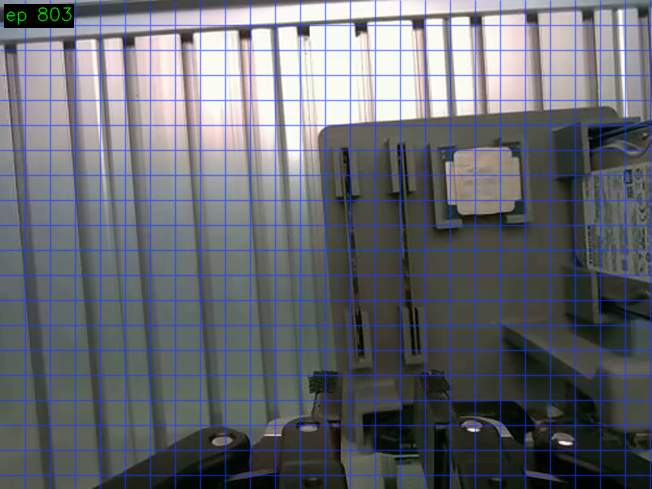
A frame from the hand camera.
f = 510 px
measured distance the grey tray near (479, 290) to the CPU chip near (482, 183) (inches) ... 2.9
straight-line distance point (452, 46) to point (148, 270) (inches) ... 10.3
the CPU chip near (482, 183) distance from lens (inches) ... 12.9
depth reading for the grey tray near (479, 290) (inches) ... 13.5
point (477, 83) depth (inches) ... 13.7
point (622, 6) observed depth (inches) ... 13.4
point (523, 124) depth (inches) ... 13.3
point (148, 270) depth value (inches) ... 14.1
